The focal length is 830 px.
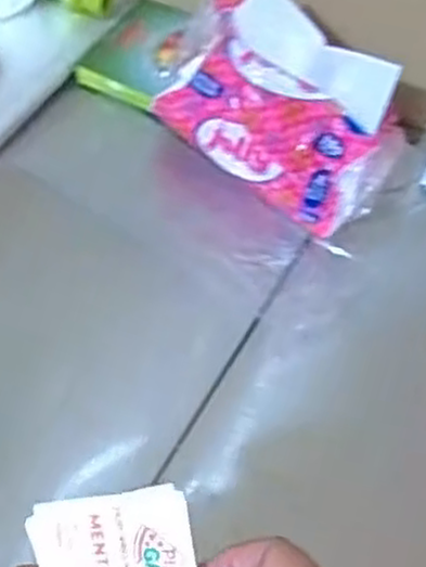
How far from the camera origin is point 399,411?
0.629m

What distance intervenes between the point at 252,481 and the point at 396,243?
0.780 ft

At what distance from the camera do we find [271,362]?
627 mm

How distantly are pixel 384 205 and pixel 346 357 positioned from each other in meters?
0.146

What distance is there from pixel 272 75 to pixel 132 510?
0.402 meters

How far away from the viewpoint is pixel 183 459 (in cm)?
56.9

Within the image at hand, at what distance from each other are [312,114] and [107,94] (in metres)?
0.204

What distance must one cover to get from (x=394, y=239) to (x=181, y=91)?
0.689 ft

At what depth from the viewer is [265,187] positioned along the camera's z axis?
0.680m

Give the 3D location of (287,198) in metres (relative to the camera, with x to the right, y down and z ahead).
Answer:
(0.059, -0.067, 0.681)

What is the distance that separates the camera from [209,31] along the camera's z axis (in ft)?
2.256

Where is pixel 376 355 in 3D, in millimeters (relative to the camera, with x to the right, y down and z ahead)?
(125, 55, 643)

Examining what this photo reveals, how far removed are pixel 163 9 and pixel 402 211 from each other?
29.8cm

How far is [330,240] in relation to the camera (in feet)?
2.253

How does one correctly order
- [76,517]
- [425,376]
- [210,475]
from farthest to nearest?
[425,376] → [210,475] → [76,517]

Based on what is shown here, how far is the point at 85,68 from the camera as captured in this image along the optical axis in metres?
0.766

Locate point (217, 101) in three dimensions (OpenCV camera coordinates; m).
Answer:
(0.003, -0.141, 0.668)

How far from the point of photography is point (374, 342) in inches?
25.45

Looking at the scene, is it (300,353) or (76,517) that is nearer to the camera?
(76,517)

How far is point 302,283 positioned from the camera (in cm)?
66.4

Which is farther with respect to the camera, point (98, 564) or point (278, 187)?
point (278, 187)

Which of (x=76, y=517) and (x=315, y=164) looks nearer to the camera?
(x=76, y=517)

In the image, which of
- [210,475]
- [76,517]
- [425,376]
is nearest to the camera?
[76,517]
